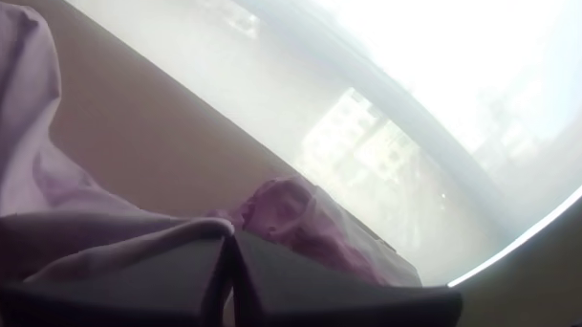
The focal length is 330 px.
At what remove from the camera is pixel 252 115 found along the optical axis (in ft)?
2.577

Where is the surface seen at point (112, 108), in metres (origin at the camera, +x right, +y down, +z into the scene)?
(-0.278, -0.087, 0.456)

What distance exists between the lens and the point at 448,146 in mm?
691

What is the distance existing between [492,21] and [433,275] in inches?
27.21

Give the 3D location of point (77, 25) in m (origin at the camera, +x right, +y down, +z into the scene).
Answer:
(-0.426, -0.287, 0.525)

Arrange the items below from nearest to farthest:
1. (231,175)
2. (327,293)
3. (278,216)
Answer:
(327,293) → (278,216) → (231,175)

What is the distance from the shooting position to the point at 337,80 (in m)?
0.702

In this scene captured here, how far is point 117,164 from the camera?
0.404 m

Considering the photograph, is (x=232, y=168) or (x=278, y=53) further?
(x=278, y=53)

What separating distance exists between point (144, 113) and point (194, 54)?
1.011 ft

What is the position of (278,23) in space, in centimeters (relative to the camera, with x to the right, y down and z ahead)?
(-1.9, -30.1, 66.5)

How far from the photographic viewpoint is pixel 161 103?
0.527 metres

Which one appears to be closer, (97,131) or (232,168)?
(97,131)

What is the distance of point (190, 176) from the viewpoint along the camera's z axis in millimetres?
469

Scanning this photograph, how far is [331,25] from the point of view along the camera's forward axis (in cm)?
64.4

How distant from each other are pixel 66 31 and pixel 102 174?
0.354 meters

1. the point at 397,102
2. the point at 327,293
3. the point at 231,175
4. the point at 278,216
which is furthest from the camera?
the point at 397,102

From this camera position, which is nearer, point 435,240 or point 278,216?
point 278,216

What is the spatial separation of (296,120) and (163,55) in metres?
0.373

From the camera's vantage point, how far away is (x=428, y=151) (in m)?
0.714

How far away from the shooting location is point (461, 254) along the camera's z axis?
803 millimetres

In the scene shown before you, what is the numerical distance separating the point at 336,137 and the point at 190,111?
354 millimetres

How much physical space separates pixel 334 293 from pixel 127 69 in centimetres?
60.0
